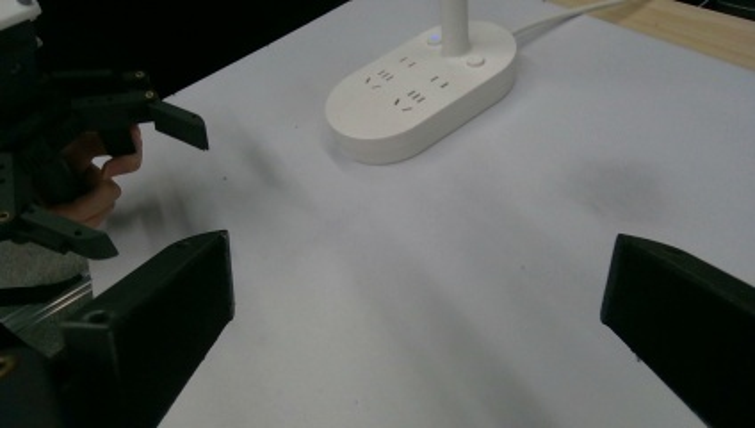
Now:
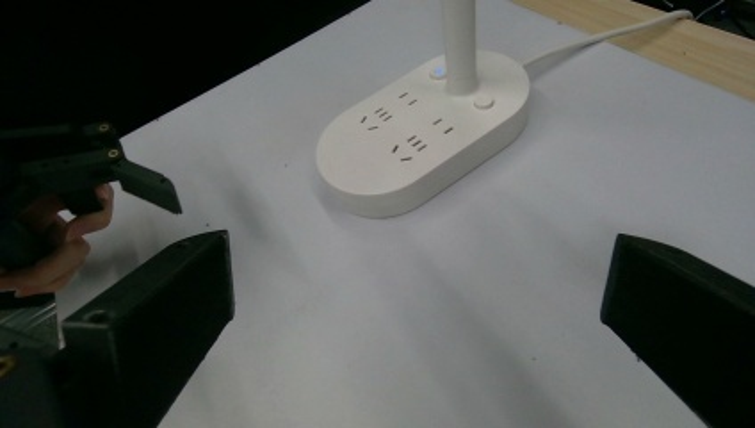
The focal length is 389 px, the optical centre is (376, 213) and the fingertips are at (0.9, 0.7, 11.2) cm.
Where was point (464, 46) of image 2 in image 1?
[458, 15]
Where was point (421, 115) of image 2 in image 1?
[419, 74]
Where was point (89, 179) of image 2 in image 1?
[127, 118]
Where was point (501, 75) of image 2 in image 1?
[491, 39]
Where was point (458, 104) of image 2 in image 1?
[452, 64]
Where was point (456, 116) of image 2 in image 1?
[451, 74]
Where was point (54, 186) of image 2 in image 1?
[97, 121]
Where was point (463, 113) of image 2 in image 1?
[457, 70]
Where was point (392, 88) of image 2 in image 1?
[393, 54]
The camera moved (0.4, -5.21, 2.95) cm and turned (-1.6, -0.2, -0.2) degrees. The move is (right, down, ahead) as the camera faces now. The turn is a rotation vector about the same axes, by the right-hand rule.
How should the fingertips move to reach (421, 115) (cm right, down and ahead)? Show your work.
In image 1: (419, 74)
Lens distortion: small
With the camera's turn undone = (419, 74) rotated by (1.6, 0.2, 0.2) degrees = (421, 62)
Shift in y = 62 − 115 = -53 px
Pixels from centre = 62 − 213 = -151 px
Depth = (focal length × move down − pixels from centre × move ahead) ÷ shift = (389 × (-5.21) − (-151) × 2.95) ÷ (-53) = (-2026.69 − (-445.45)) ÷ (-53) = -1581.24 ÷ (-53) = 29.8 cm
Right of the camera = (x − centre x) × depth ÷ focal length = (421 − 376) × 29.8 ÷ 389 = 3.4 cm
Down from the camera = (y − centre y) × depth ÷ focal length = (115 − 213) × 29.8 ÷ 389 = -7.5 cm
Offset = (right, down, depth) − fingertips = (3.4, -7.5, 29.8) − (0.9, 0.7, 11.2) = (2.5, -8.2, 18.6) cm
Would the fingertips close on that exact spot? no
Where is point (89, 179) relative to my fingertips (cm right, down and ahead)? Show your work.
In image 1: (127, 118)
Lens distortion: small
With the camera's turn undone = (127, 118) rotated by (1.6, 0.2, 0.2) degrees = (127, 106)
Shift in y = 106 − 179 = -73 px
Pixels from centre = 106 − 213 = -107 px
Depth = (focal length × move down − pixels from centre × move ahead) ÷ shift = (389 × (-5.21) − (-107) × 2.95) ÷ (-73) = (-2026.69 − (-315.65)) ÷ (-73) = -1711.04 ÷ (-73) = 23.4 cm
Right of the camera ≈ -17.5 cm
Down from the camera ≈ -2.1 cm
Offset = (right, down, depth) − fingertips = (-17.5, -2.1, 23.4) − (0.9, 0.7, 11.2) = (-18.4, -2.8, 12.2) cm
Would the fingertips close on that exact spot? no
